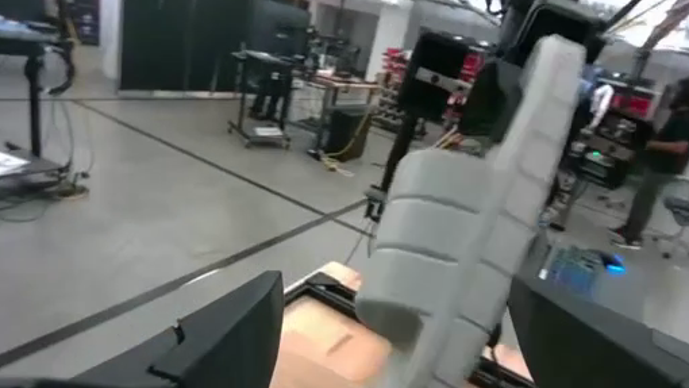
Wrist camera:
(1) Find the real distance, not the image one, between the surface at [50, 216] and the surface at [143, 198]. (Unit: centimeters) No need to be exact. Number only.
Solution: 59
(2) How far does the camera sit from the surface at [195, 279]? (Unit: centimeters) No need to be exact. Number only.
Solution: 235
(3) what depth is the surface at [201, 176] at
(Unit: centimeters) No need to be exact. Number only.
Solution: 365
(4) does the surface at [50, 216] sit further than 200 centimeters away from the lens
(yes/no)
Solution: yes
